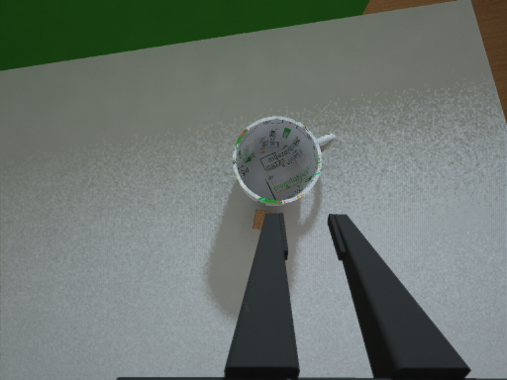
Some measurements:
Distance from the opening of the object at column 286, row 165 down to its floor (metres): 0.090 metres
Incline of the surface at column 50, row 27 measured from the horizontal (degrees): 90°
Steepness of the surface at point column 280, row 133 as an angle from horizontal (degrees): 87°
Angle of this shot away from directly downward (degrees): 7°
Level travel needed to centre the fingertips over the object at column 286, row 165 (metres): 0.070 metres
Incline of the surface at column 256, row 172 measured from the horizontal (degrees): 0°
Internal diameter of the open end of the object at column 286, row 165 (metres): 0.090 metres
